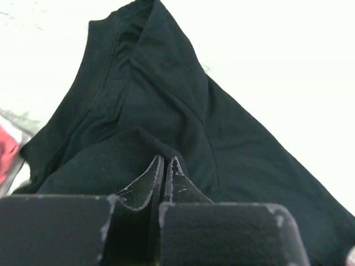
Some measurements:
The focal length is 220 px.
Q: Estimate how far from the lens point x=160, y=77 is. (in centimetres) Round it. Tell me briefly.
A: The depth of point x=160, y=77 is 26 cm.
Q: What's the depth of point x=230, y=133 in this frame in centimetres? Round it. Tell me briefly.
A: In camera coordinates, point x=230, y=133 has a depth of 32 cm.
Q: distance from camera to the black cloth at x=167, y=100 in centimetres? Round it. Tell me briefly.
A: The estimated depth of the black cloth at x=167, y=100 from the camera is 27 cm.
Q: How far off is the black cloth at x=167, y=100 from point x=160, y=77 in centimetres? Round it. Tell me briefly.
A: Taking depth into account, point x=160, y=77 and the black cloth at x=167, y=100 are 3 cm apart.
Q: Estimate the camera's range to point x=274, y=105. (in centimetres) Round it. Tell me briefly.
A: Measured from the camera, point x=274, y=105 is 35 cm away.
Q: How far off is point x=195, y=168 from whoever took this picture in centimetres? Round it. Tell me briefly.
A: Point x=195, y=168 appears at a camera distance of 30 cm.
Q: nearer the camera? point x=20, y=226 or point x=21, y=165
Tell me briefly.
A: Out of point x=20, y=226 and point x=21, y=165, closest to the camera is point x=20, y=226.
